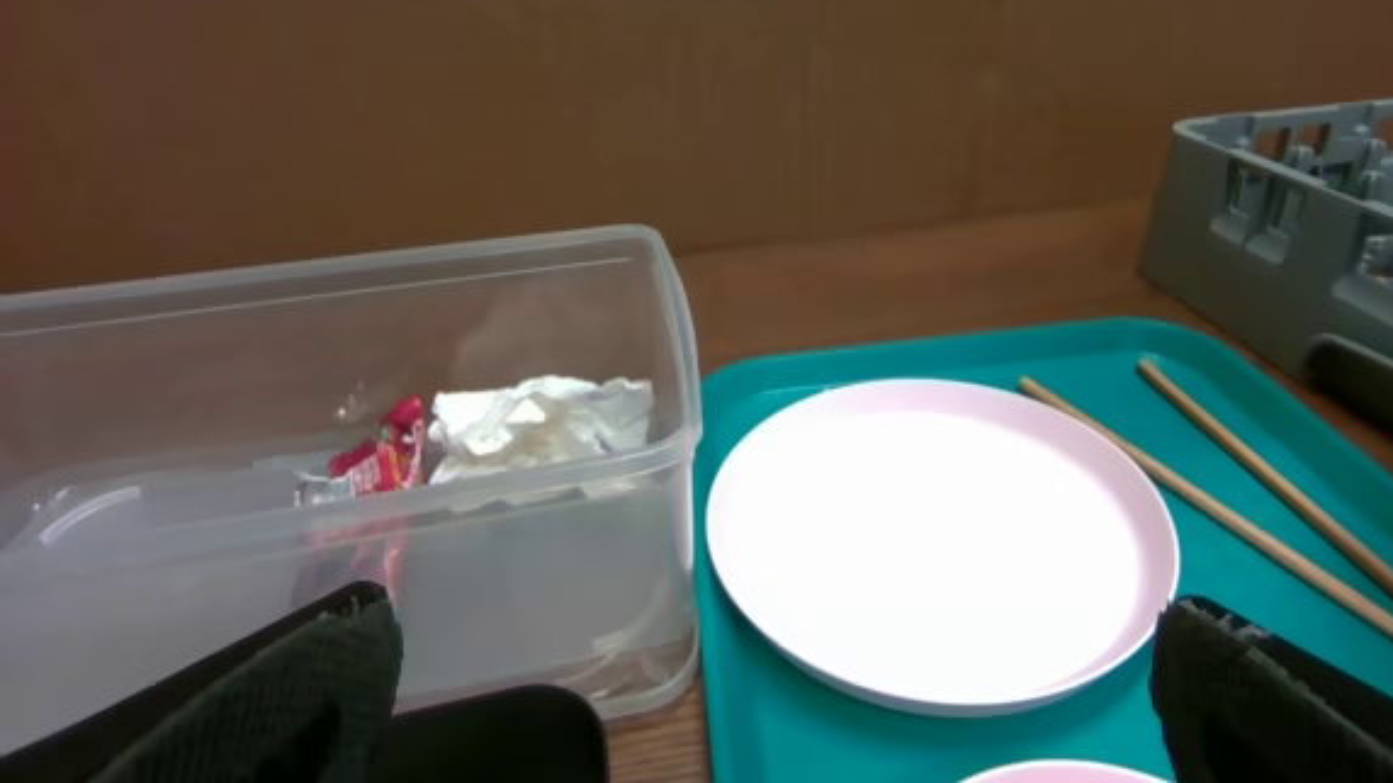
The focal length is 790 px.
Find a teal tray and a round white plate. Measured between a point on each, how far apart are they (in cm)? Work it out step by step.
Teal tray: pixel (791, 733), depth: about 26.5 cm
Round white plate: pixel (942, 538), depth: about 33.5 cm
Difference in the image plane: about 8.1 cm
Depth difference = 33.5 - 26.5 = 7.0 cm
Straight-line distance = sqrt(difference in the image plane^2 + depth difference^2) = sqrt(8.1^2 + 7.0^2) = 10.7 cm
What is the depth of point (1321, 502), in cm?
35.1
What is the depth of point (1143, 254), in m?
0.561
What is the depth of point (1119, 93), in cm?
63.6
